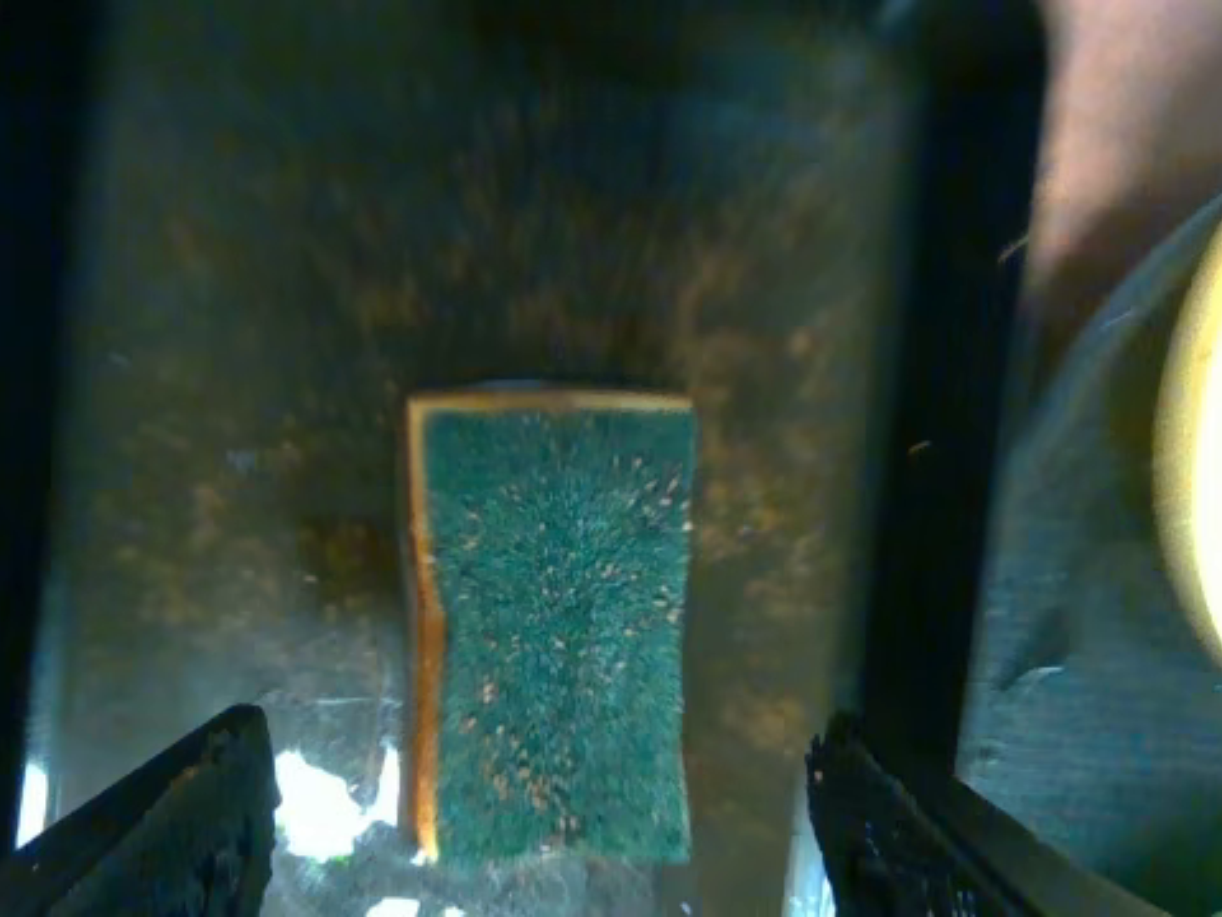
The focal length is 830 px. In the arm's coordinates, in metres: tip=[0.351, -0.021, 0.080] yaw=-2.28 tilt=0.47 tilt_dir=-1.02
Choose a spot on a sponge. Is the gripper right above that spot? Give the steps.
Sponge: pixel (558, 625)
Going straight down, the gripper lands at: (495, 641)
Offset right in the picture ≈ 0.011 m
Offset up in the picture ≈ 0.002 m
Picture right, in the arm's axes = (cos(yaw), sin(yaw)) = (cos(-2.28), sin(-2.28)) = (-0.651, -0.759)
Picture up, in the arm's axes = (-sin(yaw), cos(yaw)) = (0.759, -0.651)
Move = offset right × picture right + offset up × picture up = 0.011 × (-0.651, -0.759) + 0.002 × (0.759, -0.651) = (-0.006, -0.010) m
Target = tip + move = (0.351, -0.021) + (-0.006, -0.010) = (0.345, -0.031) m
Distance to move = √((-0.006)² + (-0.010)²) = 0.012 m
Lined up (within 0.02 m)? 0.012 < 0.02, so yes
